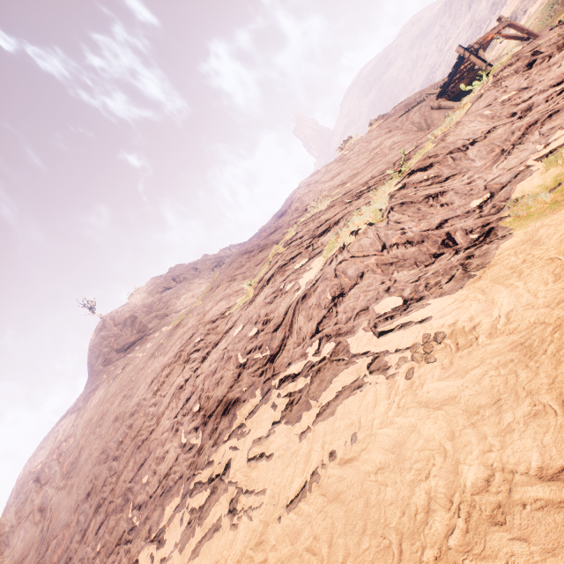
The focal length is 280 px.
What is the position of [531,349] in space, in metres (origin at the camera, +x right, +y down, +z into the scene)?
(2.03, 0.55, 2.29)

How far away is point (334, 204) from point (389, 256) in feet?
20.9

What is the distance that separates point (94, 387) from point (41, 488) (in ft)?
22.1

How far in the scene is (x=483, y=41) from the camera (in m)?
13.2

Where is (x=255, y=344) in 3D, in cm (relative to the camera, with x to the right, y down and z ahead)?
(-75, 174, 788)

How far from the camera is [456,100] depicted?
696 inches

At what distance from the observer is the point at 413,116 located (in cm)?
1531

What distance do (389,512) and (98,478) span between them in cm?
1576

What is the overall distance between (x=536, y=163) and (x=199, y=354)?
10802mm

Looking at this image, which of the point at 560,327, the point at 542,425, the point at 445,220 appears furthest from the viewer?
the point at 445,220

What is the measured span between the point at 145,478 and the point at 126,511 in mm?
1128

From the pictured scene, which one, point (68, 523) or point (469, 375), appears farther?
point (68, 523)

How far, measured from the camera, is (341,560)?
7.29ft

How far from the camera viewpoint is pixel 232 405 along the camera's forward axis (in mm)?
6891

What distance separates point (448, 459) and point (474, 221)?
13.7 ft

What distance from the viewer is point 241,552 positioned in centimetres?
338

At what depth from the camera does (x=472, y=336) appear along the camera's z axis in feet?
9.82

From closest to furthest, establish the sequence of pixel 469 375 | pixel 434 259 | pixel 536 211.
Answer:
pixel 469 375 < pixel 536 211 < pixel 434 259

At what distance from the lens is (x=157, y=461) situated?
9055mm

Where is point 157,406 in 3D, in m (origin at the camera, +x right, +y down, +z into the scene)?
(-5.05, 5.05, 11.41)

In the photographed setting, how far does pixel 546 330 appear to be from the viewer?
2.30m

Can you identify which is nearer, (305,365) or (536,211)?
(536,211)

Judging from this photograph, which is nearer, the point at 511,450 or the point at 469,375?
the point at 511,450
